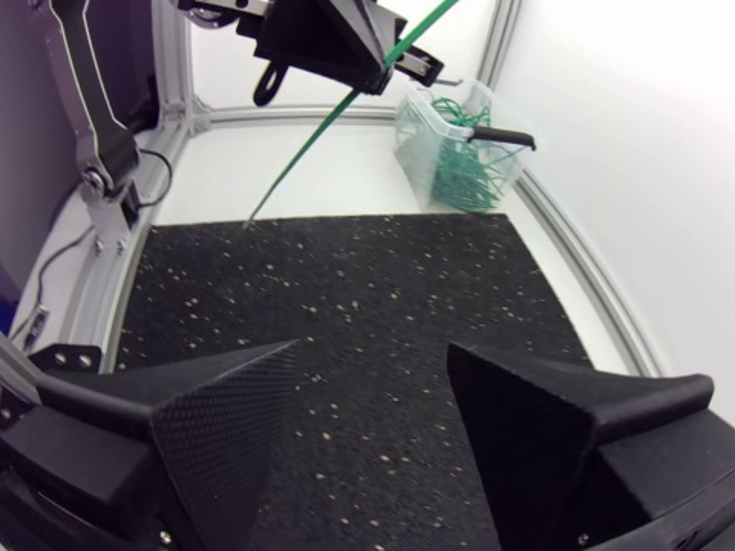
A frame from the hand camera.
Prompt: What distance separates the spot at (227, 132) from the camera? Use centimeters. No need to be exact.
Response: Estimated at 68 centimeters.

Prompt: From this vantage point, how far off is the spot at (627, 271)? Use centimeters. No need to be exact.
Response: Around 45 centimeters.

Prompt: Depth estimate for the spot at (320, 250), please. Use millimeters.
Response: 464 millimeters from the camera.

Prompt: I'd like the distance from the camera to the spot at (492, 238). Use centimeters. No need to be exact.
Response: The depth is 53 centimeters.

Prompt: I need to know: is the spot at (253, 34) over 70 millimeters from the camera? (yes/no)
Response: Yes

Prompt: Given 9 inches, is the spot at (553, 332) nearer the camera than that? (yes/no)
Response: No

